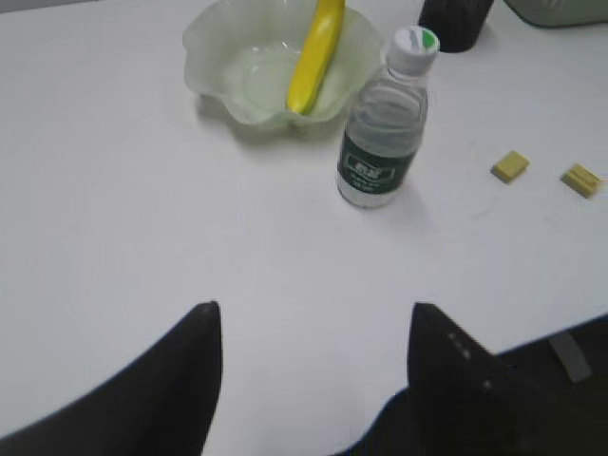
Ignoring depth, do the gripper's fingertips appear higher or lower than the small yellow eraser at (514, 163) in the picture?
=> Lower.
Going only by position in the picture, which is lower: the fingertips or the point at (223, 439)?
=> The point at (223, 439).
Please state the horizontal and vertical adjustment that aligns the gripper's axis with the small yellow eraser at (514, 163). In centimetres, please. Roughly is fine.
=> 20 right, then 5 down
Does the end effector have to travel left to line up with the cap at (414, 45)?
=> No.
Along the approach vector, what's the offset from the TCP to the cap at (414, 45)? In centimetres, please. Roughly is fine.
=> 23
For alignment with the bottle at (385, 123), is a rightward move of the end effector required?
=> Yes.
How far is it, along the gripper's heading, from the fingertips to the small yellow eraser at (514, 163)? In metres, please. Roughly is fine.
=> 0.35
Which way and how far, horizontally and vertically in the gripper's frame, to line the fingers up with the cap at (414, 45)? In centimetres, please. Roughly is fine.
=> 7 right, then 7 up
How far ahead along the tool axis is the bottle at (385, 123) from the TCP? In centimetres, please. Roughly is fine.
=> 25
